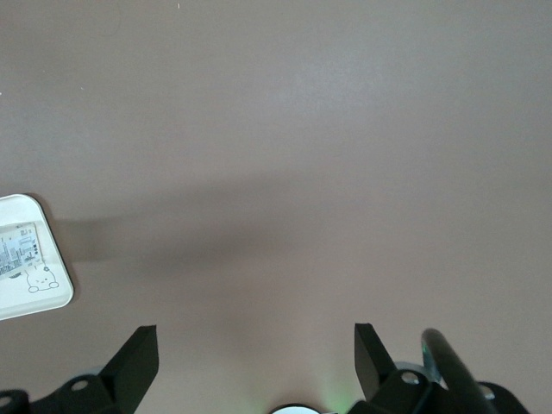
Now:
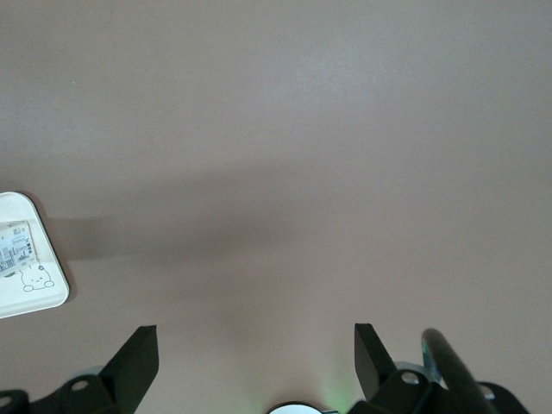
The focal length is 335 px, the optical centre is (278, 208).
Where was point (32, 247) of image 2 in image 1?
[38, 249]
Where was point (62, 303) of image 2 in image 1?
[66, 304]
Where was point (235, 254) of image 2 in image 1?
[236, 255]
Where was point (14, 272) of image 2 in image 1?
[19, 273]
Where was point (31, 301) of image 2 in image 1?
[36, 302]
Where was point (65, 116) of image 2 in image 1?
[73, 121]
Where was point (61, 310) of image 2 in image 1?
[64, 311]
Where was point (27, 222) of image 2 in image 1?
[33, 223]
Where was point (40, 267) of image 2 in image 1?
[46, 268]
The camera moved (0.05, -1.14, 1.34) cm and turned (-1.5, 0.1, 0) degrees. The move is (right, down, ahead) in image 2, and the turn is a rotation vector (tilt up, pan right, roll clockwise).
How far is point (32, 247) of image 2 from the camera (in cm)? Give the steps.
In image 1: (38, 249)
Lens distortion: small
Without the rotation = (38, 249) rotated by (1.5, -0.1, 0) degrees = (38, 240)
Disparity in y = 240 - 247 = -7 px, too small to triangulate
Depth ≈ 58.1 cm
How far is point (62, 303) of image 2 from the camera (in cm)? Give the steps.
In image 1: (66, 304)
Lens distortion: small
Without the rotation = (66, 304) rotated by (1.5, -0.1, 0) degrees = (67, 295)
Disparity in y = 295 - 303 = -8 px, too small to triangulate
Depth ≈ 60.8 cm
